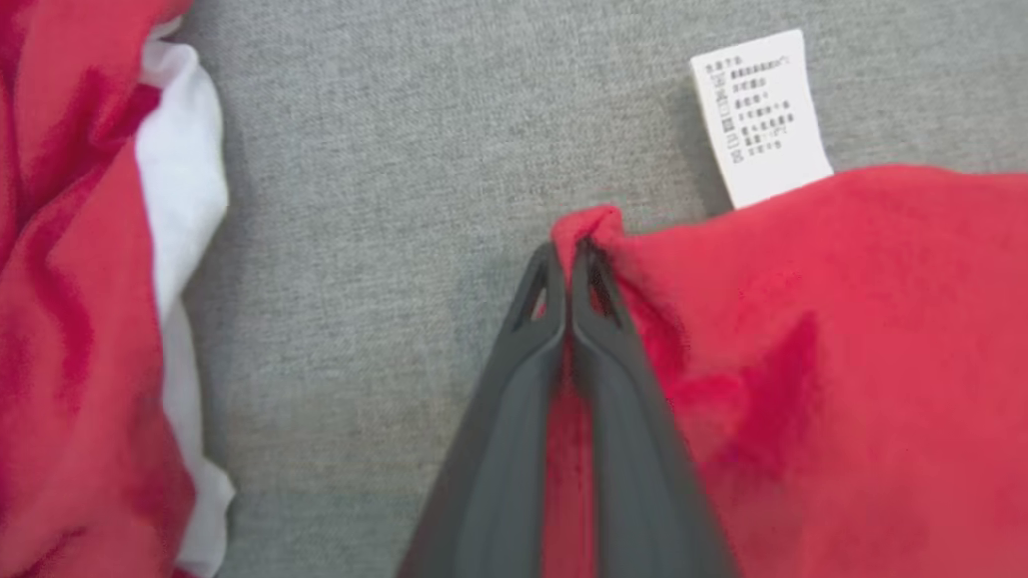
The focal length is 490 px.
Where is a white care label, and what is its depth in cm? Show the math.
Position in the image: (767, 115)
Edge pixels: (708, 134), (815, 105)
Size in pixels = √((815 - 708)² + (134 - 105)²) = 111 px
Physical size ≈ 2.6 cm
Distance from the camera = focal length × physical size / size in pixels = 490 × 2.6 / 111 = 11.5 cm
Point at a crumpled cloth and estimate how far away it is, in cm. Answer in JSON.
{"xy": [37, 236], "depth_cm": 9.6}
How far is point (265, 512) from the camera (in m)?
0.109
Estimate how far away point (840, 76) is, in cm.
11.5
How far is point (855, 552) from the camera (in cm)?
10.2
